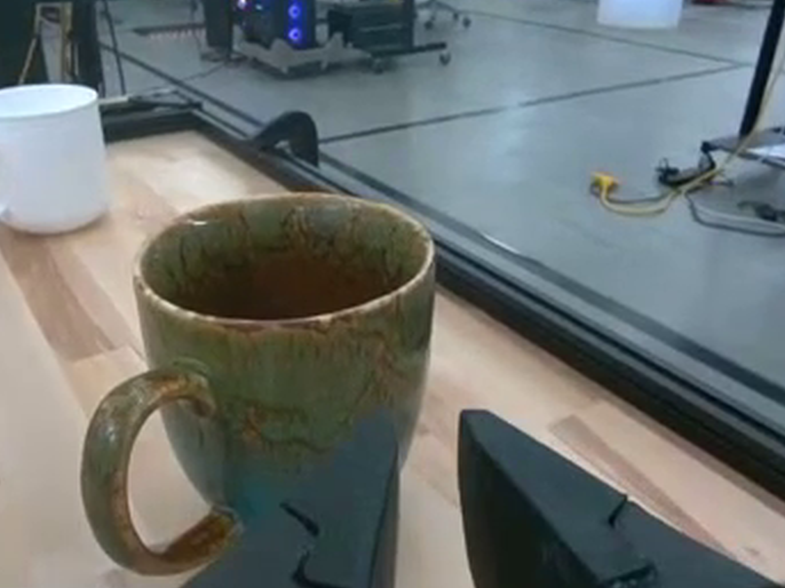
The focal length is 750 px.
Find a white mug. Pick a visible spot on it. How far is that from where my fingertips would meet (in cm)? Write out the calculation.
Where the fingertips would meet: pixel (426, 436), depth ≈ 10.9 cm
White mug: pixel (35, 133), depth ≈ 49.1 cm
Ahead = object depth − fingertip depth = 49.1 − 10.9 = 38.2 cm
Right of the fingertips ≈ -22.2 cm
Down from the fingertips ≈ -13.6 cm
Distance = √(ahead² + right² + down²) = √(38.2² + (-22.2)² + (-13.6)²) = 46.2 cm
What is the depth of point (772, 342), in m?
2.145
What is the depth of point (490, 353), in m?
0.405
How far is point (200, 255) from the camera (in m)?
0.278
